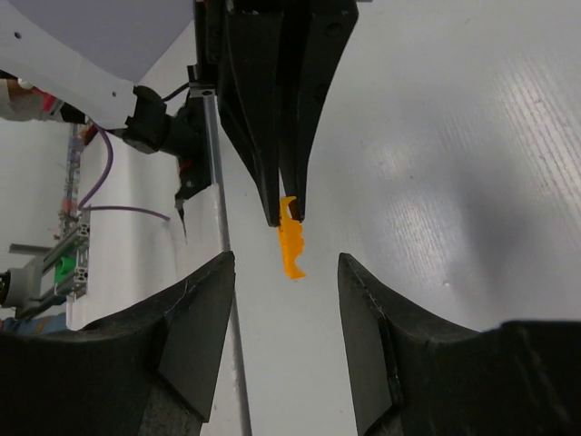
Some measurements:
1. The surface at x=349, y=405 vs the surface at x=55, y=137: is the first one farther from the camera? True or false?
False
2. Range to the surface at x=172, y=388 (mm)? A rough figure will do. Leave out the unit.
77
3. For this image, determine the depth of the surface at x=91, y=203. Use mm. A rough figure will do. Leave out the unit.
938
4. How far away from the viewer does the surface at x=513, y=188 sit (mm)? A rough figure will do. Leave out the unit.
293
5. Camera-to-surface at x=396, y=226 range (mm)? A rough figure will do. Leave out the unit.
355
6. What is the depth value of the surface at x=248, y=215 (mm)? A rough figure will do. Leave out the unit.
507
